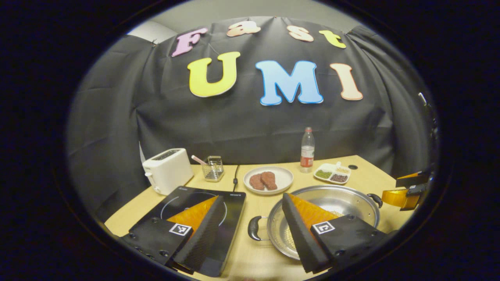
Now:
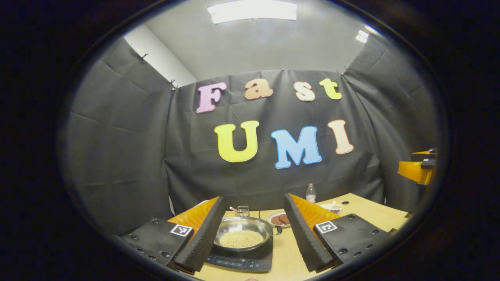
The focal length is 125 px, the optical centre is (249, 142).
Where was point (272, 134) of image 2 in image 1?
[257, 64]
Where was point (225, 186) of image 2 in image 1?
[197, 131]
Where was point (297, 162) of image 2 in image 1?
[289, 99]
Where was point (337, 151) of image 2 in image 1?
[343, 95]
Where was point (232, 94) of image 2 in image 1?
[212, 35]
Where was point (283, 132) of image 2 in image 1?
[271, 62]
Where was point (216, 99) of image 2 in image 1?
[194, 41]
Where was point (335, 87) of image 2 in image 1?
[338, 38]
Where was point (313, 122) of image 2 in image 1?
[311, 59]
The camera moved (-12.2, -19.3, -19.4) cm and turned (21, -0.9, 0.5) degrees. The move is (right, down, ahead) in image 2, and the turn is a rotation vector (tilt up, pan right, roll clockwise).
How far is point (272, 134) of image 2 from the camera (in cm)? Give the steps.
Match in image 1: (257, 64)
Lens distortion: too large to triangulate
Estimated depth: about 93.0 cm
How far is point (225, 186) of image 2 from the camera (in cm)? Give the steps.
Match in image 1: (197, 131)
Lens distortion: too large to triangulate
Estimated depth: about 88.2 cm
